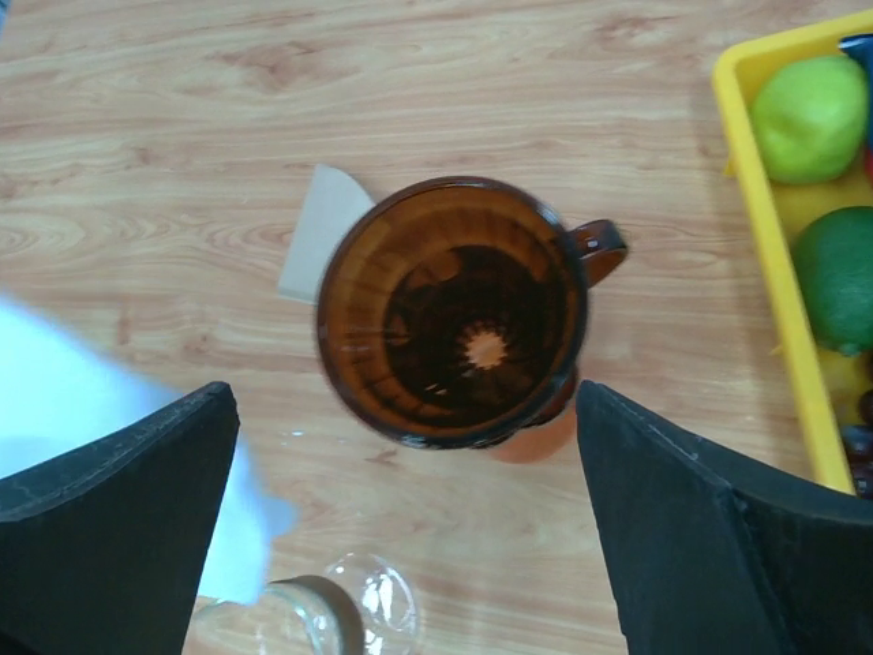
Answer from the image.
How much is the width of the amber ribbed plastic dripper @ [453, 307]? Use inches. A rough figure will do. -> About 4 in across.
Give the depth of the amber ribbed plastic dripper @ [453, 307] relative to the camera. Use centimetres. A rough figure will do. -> The depth is 28 cm.
